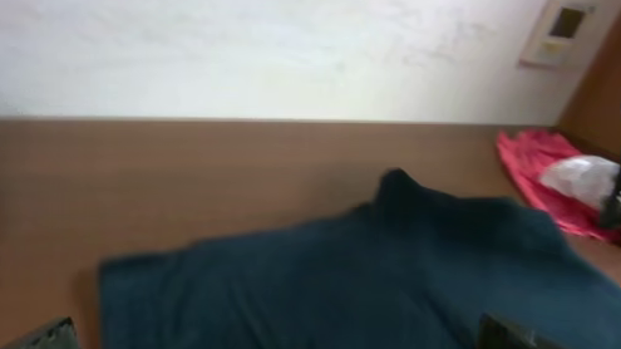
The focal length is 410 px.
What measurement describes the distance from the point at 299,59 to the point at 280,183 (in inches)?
9.45

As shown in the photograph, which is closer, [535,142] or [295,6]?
[295,6]

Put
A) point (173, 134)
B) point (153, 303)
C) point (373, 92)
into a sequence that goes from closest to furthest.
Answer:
point (153, 303) → point (173, 134) → point (373, 92)

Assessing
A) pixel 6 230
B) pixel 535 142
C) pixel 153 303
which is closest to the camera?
pixel 153 303

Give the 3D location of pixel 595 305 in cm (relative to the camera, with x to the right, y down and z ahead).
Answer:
(28.5, 13.2, 42.2)

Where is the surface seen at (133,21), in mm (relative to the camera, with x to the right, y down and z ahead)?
(-230, -198, 519)

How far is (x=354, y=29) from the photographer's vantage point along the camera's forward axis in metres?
0.669

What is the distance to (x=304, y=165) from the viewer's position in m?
0.570

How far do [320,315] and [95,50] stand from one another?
17.34 inches

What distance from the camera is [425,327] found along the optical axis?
0.342 m

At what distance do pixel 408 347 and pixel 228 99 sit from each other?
451 millimetres

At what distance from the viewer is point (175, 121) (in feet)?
1.985

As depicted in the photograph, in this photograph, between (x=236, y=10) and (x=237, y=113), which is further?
(x=237, y=113)

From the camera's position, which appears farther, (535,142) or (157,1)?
(535,142)

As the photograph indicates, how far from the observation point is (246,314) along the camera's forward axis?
1.024 ft

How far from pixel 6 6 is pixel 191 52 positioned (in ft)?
0.721

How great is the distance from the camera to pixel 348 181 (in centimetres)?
55.6

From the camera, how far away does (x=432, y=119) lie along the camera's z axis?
852mm

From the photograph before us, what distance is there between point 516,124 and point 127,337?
37.86 inches

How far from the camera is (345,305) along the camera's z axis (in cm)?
34.4

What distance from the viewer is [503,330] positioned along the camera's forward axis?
0.281 ft

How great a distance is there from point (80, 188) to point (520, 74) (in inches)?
34.20

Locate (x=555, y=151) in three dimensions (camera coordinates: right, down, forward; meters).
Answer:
(0.479, -0.045, 0.836)
